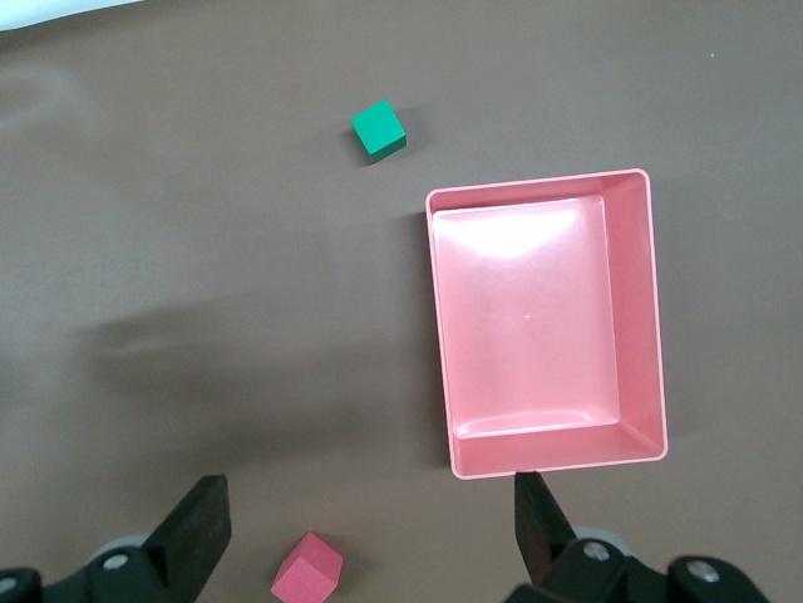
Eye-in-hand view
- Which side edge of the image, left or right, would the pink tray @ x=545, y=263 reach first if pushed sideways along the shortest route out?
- right
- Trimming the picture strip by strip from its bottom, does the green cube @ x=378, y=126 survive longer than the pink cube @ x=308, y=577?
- yes
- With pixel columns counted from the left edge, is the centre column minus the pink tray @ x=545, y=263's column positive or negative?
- negative
